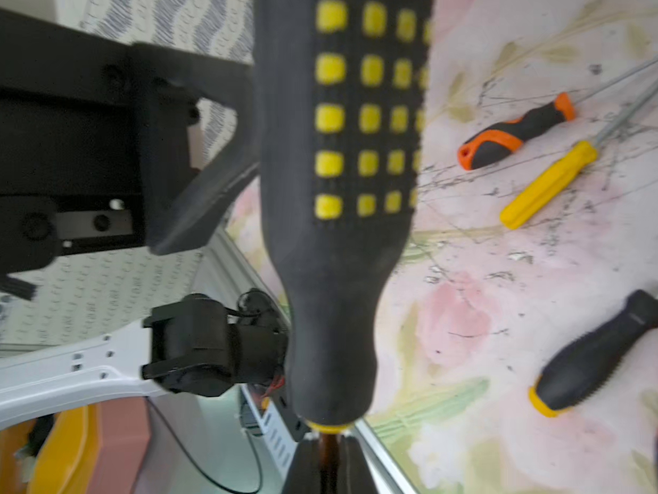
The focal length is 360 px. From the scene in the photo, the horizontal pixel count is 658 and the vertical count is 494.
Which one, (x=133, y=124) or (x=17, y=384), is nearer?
(x=133, y=124)

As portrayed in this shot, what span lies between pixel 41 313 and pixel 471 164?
26.26 inches

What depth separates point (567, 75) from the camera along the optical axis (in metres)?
0.264

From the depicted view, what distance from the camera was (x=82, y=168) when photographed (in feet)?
0.378

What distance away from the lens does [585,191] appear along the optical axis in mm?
242

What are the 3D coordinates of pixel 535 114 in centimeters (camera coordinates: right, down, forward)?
(14.6, -8.7, 25.7)

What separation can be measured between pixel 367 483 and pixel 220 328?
321 millimetres

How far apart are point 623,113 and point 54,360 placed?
488mm

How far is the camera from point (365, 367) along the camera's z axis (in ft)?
0.234

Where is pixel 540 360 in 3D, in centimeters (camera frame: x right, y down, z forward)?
(14.3, 7.2, 24.3)

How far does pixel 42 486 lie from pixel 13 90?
0.881m

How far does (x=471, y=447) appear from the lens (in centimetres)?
26.4

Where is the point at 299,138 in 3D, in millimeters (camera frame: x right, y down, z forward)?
(-4, -15, 53)

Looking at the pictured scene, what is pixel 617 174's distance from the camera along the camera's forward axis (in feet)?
0.759

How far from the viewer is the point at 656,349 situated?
204mm

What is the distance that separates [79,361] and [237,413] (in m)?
0.217

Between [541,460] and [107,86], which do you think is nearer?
[107,86]

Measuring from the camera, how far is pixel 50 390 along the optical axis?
0.318 m

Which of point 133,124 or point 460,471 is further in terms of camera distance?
point 460,471

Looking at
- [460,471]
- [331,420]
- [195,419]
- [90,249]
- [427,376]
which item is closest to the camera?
[331,420]

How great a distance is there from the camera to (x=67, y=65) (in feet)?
0.353

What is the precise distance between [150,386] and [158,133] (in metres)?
0.289

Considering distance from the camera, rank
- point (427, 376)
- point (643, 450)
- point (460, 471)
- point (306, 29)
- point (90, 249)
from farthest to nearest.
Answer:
point (427, 376), point (460, 471), point (643, 450), point (90, 249), point (306, 29)
